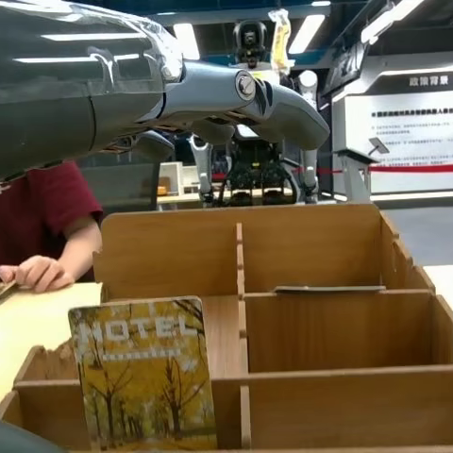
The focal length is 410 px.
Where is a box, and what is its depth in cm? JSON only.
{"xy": [344, 246], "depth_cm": 27.4}
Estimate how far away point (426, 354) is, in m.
0.21
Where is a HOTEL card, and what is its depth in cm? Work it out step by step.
Position in the image: (141, 373)
Endpoints: (81, 384), (208, 369)
Size in pixels = √((208 − 81)² + (384 − 369)²) = 128 px
Physical size ≈ 5.3 cm
Depth = focal length × physical size ÷ size in pixels = 410 × 5.3 ÷ 128 = 17.0 cm
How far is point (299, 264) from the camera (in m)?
0.28
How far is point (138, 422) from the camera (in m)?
0.17
